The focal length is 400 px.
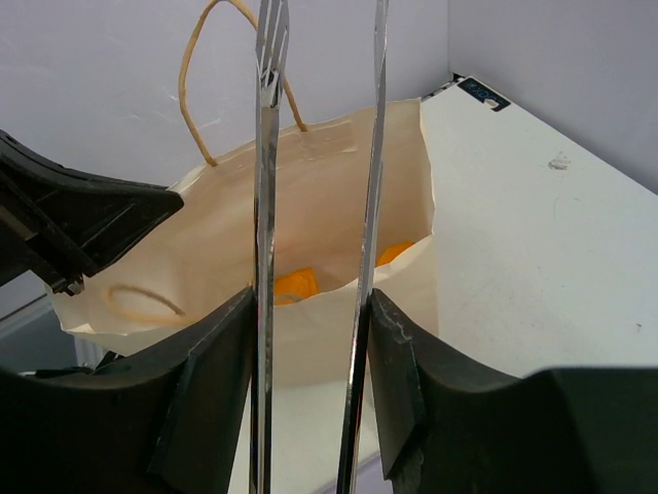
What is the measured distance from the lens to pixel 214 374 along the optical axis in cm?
9.3

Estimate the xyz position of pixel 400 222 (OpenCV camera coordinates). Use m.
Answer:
(0.065, -0.028, 0.370)

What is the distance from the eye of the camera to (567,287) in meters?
0.51

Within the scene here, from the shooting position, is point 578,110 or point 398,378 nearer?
point 398,378

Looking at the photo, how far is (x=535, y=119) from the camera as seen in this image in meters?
0.67

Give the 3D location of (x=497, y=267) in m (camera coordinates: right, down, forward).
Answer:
(0.228, 0.019, 0.546)

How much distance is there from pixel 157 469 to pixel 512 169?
2.175 feet

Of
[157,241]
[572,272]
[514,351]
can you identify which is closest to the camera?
[157,241]

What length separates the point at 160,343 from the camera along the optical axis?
0.09 meters

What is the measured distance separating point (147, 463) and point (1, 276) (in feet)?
0.85

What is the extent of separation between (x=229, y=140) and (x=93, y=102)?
8.08 inches

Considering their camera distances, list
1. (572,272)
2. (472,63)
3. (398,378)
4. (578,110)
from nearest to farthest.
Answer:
(398,378) < (572,272) < (578,110) < (472,63)

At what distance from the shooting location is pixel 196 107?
23.98 inches

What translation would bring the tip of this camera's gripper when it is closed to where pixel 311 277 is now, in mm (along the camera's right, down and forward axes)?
(-15, 12, 322)

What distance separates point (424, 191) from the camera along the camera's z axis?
32.1 cm

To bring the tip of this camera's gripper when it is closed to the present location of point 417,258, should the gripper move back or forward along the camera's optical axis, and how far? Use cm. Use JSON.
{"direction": "forward", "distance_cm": 9.7}

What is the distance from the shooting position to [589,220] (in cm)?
54.9

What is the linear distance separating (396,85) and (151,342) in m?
0.67

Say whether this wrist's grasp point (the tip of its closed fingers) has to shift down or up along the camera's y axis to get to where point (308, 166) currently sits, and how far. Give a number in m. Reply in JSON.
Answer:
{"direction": "up", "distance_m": 0.092}

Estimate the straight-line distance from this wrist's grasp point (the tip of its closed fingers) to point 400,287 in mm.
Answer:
126

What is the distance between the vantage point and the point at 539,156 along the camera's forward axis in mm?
627

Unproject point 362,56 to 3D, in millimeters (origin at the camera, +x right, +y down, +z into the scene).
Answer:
(57, -338, 688)

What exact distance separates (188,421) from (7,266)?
24.7 centimetres

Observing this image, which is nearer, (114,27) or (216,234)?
(216,234)

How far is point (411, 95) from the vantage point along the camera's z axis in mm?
802

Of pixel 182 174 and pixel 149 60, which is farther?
pixel 182 174

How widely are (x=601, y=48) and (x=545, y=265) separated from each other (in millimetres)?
288
